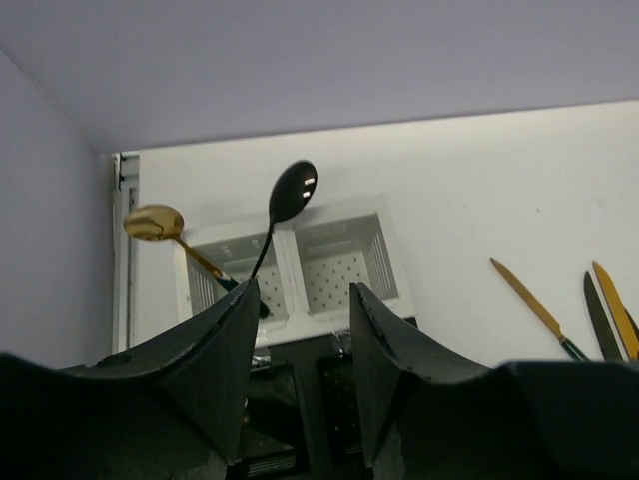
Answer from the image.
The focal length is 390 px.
(1) Which of the dark handle located at 575,350 or the spoon located at 152,222 would a ball rolled straight from the camera at constant speed hit first, if aimed at each in turn? Return JSON.
Solution: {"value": "the spoon"}
(2) If the picture were rotated 270 degrees clockwise, would the spoon located at 152,222 appear above or below the dark handle located at 575,350? Return JSON.
Solution: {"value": "below"}
(3) If they were exactly equal in size, which would fill less of the frame: the spoon located at 152,222 or the dark handle located at 575,350? Return JSON.
Solution: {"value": "the dark handle"}
(4) If the spoon located at 152,222 were mistakenly moved to exactly where the dark handle located at 575,350 is, would it shift to the left or right? Return JSON.
Solution: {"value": "right"}
